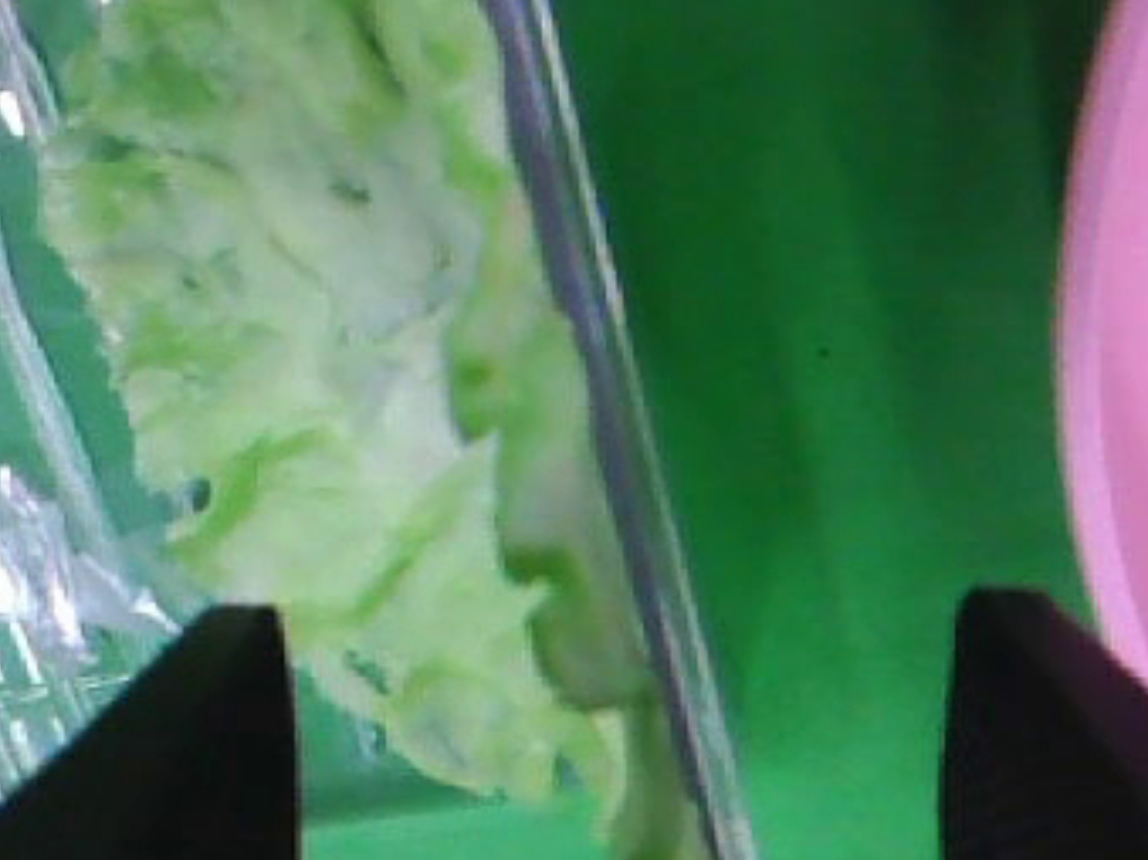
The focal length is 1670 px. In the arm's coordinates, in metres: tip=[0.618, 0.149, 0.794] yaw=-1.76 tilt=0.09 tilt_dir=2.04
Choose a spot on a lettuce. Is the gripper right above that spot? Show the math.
Lettuce: pixel (289, 218)
Going straight down, the gripper lands at: (641, 347)
Offset right in the picture ≈ -0.037 m
Offset up in the picture ≈ 0.012 m
Picture right, in the arm's axes = (cos(yaw), sin(yaw)) = (cos(-1.76), sin(-1.76)) = (-0.188, -0.982)
Picture up, in the arm's axes = (-sin(yaw), cos(yaw)) = (0.982, -0.188)
Move = offset right · picture right + offset up · picture up = -0.037 · (-0.188, -0.982) + 0.012 · (0.982, -0.188) = (0.019, 0.034) m
New position = tip + move = (0.618, 0.149) + (0.019, 0.034) = (0.637, 0.183) m
Length of the move = √(0.019² + 0.034²) = 0.039 m
Lined up (within 0.02 m)? 0.039 ≥ 0.02, so no
